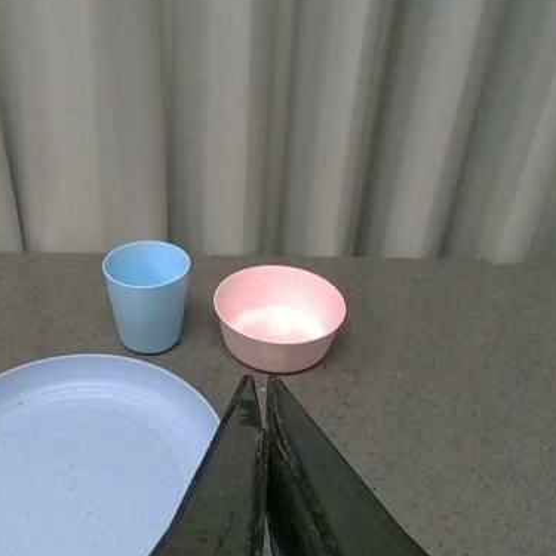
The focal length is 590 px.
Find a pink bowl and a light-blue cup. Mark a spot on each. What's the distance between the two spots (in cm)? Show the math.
Pink bowl: at (280, 318), depth ≈ 58.2 cm
Light-blue cup: at (147, 297), depth ≈ 49.5 cm
Offset across the image ≈ 12.7 cm
Depth offset = 58.2 − 49.5 = 8.7 cm
Distance = √(offset across the image² + depth offset²) = √(12.7² + 8.7²) = 15.4 cm
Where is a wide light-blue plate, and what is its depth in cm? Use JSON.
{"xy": [55, 481], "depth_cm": 41.2}
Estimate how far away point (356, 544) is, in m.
0.064
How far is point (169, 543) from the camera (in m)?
0.064
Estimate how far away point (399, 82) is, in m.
0.629
